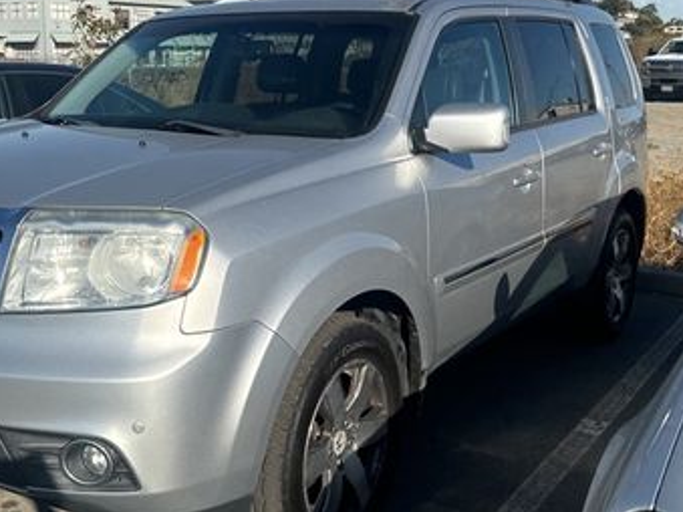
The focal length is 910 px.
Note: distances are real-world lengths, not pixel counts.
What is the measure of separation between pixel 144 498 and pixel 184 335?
0.44 metres

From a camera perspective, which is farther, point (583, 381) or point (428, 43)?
point (583, 381)

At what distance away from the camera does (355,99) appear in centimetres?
338

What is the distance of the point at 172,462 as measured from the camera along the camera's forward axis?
2327mm

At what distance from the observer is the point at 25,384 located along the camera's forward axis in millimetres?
2307

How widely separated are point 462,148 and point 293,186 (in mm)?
705

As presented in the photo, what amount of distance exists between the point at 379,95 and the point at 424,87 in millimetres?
227

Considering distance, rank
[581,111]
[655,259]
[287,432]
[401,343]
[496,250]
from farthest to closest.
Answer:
[655,259] > [581,111] > [496,250] > [401,343] > [287,432]

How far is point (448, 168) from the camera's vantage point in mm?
3463

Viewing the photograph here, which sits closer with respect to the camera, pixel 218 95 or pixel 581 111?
pixel 218 95

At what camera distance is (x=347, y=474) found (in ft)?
10.1

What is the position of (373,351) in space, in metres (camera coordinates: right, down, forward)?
(0.10, 0.31, 3.02)

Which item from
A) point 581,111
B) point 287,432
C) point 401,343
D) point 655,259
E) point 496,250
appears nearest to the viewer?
point 287,432

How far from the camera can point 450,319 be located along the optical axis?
140 inches

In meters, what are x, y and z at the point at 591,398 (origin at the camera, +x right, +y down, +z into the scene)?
(1.24, 0.71, 4.75)

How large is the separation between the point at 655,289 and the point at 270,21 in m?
4.12

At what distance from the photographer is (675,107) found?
2661cm

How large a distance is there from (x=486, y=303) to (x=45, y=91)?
359 centimetres

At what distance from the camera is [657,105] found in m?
27.5

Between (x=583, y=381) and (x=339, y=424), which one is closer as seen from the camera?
(x=339, y=424)

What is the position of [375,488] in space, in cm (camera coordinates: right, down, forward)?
(11, 81, 322)

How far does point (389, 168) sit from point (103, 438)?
4.56ft

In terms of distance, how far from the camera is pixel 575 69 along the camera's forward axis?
4955mm
